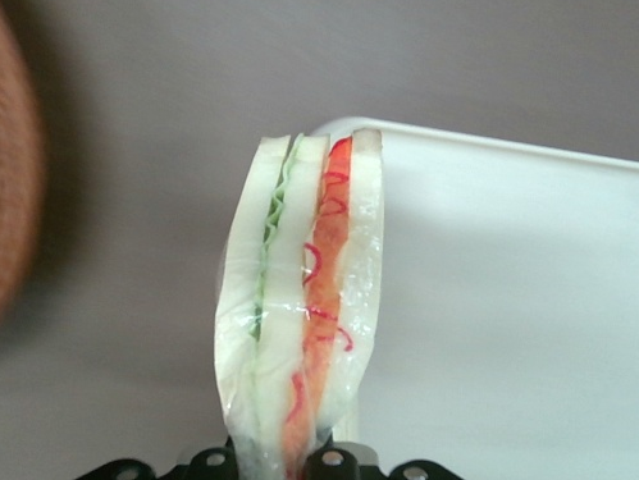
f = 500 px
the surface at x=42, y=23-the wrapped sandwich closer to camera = the wrapped sandwich
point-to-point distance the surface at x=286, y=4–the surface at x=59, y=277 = 206 mm
